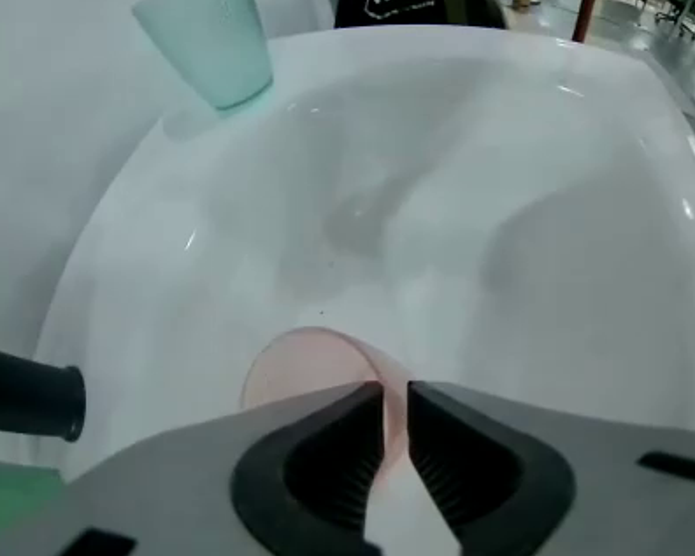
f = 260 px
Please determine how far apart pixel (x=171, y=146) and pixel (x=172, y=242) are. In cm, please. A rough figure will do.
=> 9 centimetres
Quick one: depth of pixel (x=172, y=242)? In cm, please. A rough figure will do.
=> 14 centimetres
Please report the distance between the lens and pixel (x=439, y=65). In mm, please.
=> 133 millimetres
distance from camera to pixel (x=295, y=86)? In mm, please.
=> 160 millimetres
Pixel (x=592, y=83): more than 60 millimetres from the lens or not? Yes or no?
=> yes
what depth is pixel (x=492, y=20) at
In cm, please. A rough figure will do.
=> 27 centimetres
